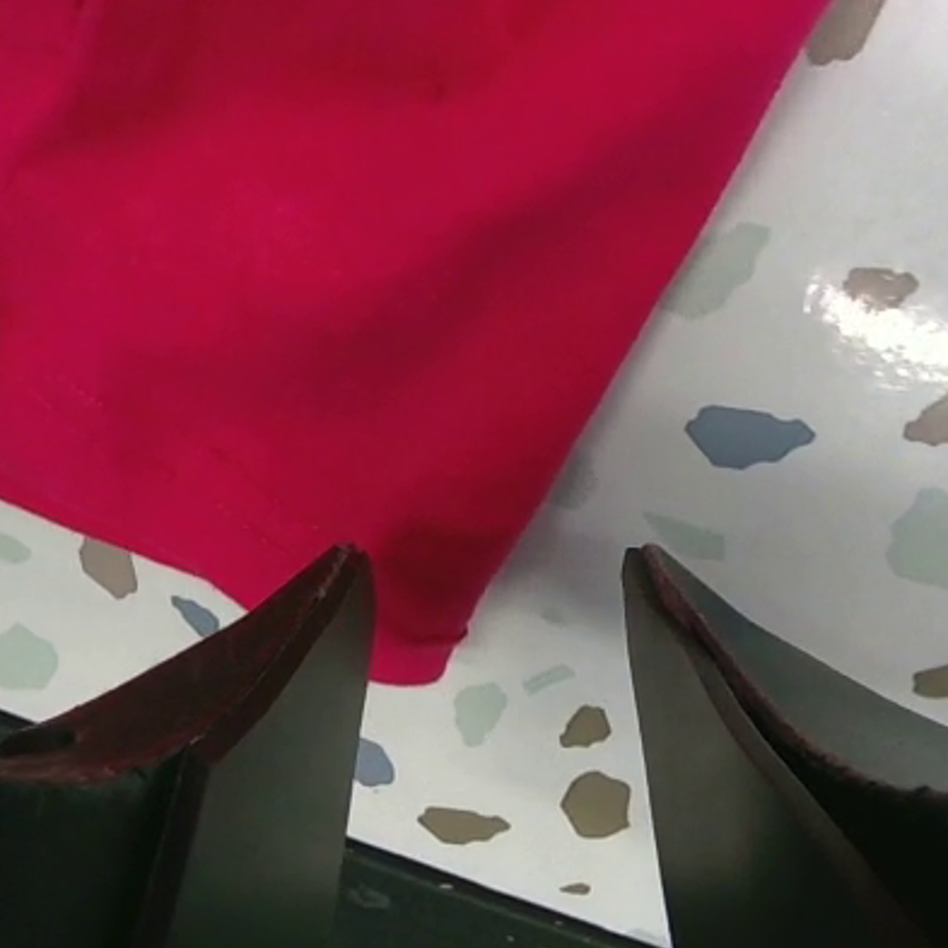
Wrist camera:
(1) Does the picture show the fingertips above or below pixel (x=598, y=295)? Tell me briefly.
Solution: The fingertips appear below pixel (x=598, y=295) in the picture.
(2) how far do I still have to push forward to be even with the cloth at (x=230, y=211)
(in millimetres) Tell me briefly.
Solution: 31 mm from the fingertips.
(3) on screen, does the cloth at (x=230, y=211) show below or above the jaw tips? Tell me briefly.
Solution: The cloth at (x=230, y=211) appears above the jaw tips in the 2D image.
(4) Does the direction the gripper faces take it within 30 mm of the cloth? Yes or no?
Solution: no
